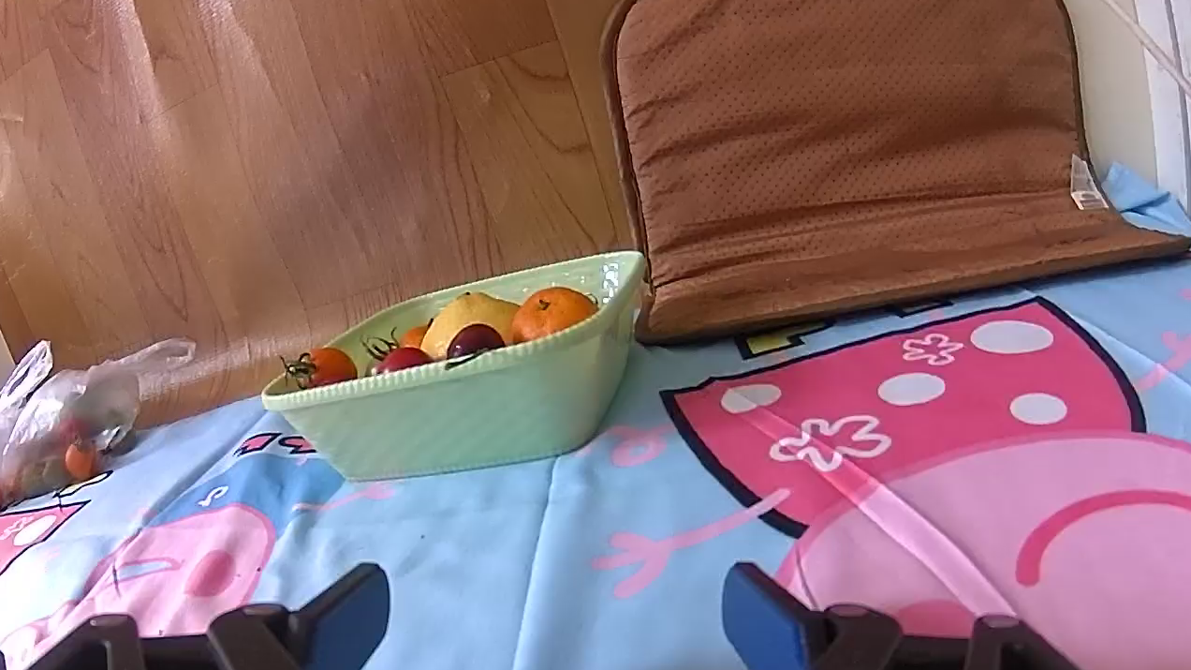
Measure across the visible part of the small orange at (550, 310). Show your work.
Physical size ≈ 3.3 cm
Endpoints: (511, 323), (589, 298)
Apparent size = sqrt((589 - 511)^2 + (323 - 298)^2) = 82 px
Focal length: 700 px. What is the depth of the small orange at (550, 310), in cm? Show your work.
Distance = focal length * physical size / apparent size = 700 * 3.3 / 82 = 28.2 cm
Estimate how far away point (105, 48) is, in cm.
46.1
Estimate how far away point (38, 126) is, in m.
0.496
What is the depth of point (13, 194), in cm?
53.0
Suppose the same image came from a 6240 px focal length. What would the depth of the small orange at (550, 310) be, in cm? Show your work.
Distance = focal length * physical size / apparent size = 6240 * 3.3 / 82 = 251.1 cm
